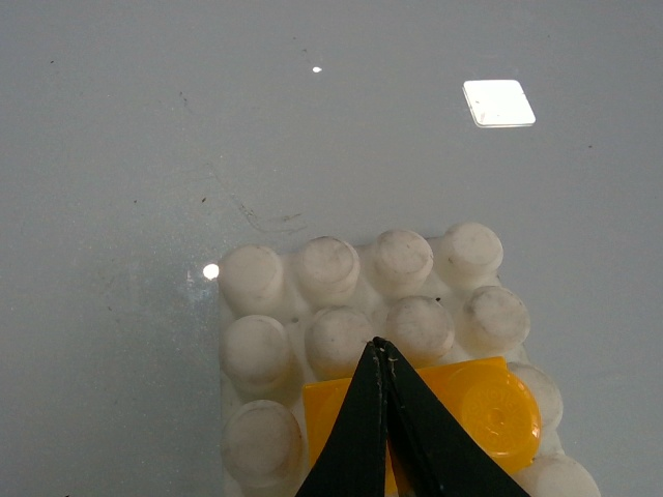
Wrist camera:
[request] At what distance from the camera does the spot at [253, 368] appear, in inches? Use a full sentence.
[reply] The z-distance from the camera to the spot at [253, 368] is 5.6 in.
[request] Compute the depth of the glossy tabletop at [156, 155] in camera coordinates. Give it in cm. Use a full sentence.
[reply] The depth of the glossy tabletop at [156, 155] is 22.5 cm.
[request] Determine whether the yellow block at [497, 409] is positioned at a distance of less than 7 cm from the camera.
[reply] No
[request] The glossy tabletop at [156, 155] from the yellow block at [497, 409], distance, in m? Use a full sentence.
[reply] Measured point to point, the glossy tabletop at [156, 155] and the yellow block at [497, 409] are 0.207 m apart.
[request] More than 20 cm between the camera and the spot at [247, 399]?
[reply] No
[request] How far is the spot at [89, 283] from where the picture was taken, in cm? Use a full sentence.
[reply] Along the camera's viewing axis, the spot at [89, 283] is 18.5 cm out.
